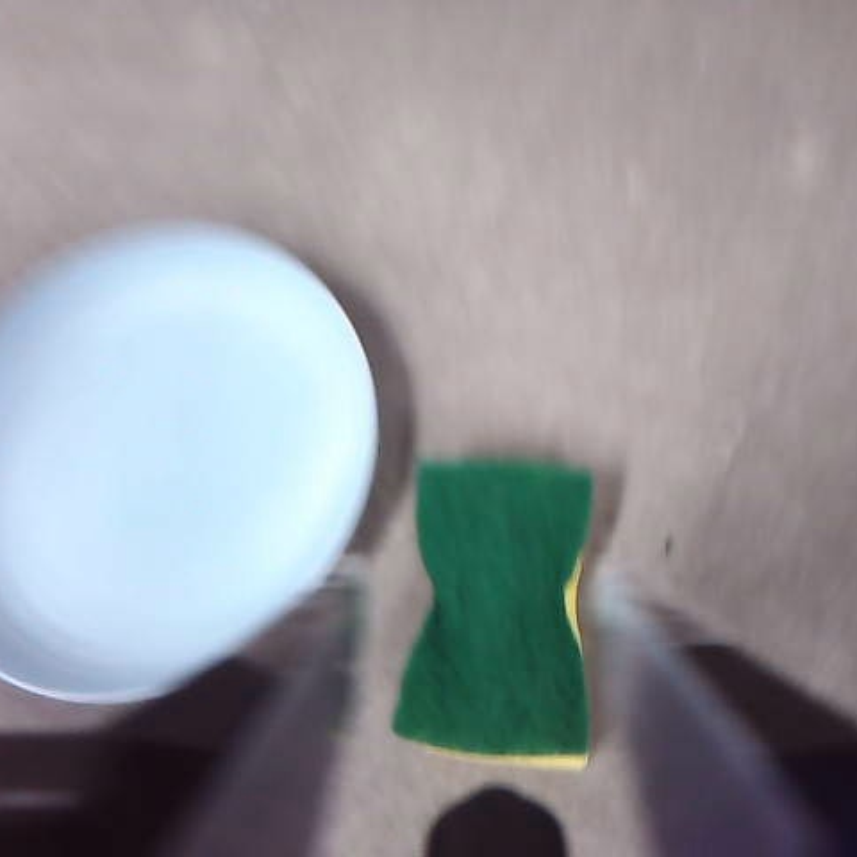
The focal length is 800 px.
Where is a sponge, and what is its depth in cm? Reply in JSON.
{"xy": [495, 625], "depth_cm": 27.6}
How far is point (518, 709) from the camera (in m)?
0.266
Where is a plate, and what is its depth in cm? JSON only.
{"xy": [140, 456], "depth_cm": 34.9}
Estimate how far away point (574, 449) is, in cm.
32.9
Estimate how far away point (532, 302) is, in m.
0.356
